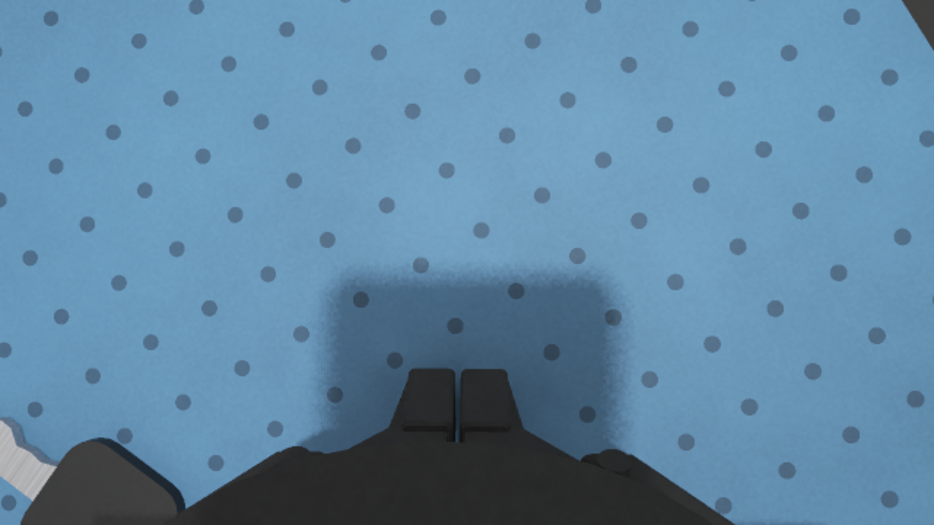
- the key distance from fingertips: 0.065m
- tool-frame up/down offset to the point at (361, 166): 0.033m up
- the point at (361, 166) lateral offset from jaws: 0.017m to the left
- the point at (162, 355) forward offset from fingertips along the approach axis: 0.008m
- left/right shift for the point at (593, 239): 0.023m to the right
